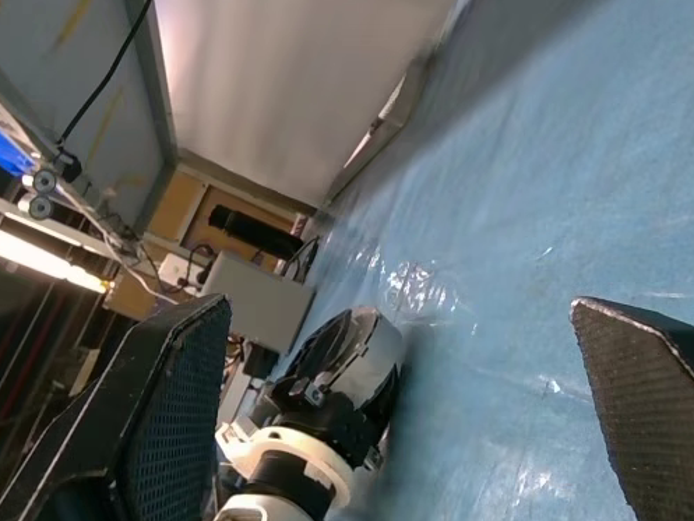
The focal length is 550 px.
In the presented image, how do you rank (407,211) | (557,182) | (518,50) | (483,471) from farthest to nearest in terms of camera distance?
(407,211) > (518,50) > (557,182) > (483,471)

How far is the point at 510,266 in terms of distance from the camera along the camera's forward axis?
0.924 feet

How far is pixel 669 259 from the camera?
186mm

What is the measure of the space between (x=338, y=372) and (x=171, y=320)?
9.61 inches

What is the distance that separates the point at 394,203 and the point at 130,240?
2.298ft

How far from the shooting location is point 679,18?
9.10 inches

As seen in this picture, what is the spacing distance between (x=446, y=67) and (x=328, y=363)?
1.472 feet

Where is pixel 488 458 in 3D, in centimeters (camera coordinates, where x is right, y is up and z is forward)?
(5.9, -8.4, 23.2)

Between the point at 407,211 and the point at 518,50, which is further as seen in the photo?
the point at 407,211

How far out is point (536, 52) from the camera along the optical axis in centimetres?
37.0

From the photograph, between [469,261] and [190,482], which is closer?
[190,482]

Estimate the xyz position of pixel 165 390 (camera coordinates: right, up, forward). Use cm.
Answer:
(-2.3, -1.7, 7.0)

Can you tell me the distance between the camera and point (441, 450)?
0.875 ft

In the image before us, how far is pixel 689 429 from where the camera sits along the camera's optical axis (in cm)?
7.0

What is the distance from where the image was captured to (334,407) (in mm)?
310

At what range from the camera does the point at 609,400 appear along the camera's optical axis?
0.092 m

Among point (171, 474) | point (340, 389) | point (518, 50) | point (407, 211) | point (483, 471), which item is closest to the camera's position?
point (171, 474)

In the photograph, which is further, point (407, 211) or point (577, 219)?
point (407, 211)

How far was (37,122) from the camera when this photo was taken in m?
0.597

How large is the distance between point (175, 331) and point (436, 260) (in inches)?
12.57

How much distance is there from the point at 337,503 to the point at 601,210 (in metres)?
0.207

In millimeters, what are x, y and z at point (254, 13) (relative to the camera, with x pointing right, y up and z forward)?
(-150, 401, 883)

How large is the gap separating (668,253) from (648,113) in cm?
7.1
